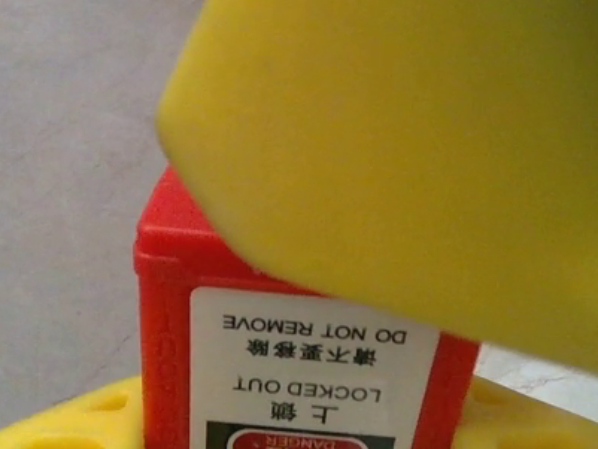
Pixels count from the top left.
Input: how far away is point x=331, y=349 from the camera in this shot
Output: 63 millimeters
Input: How far is point x=577, y=387 from where the picture was taken?
Output: 244 millimeters
Input: Could you estimate how far point x=562, y=422 is from the camera?
Output: 75 millimeters
Input: Length of the straight line joining point x=562, y=422 and point x=240, y=354?
Output: 42 millimeters
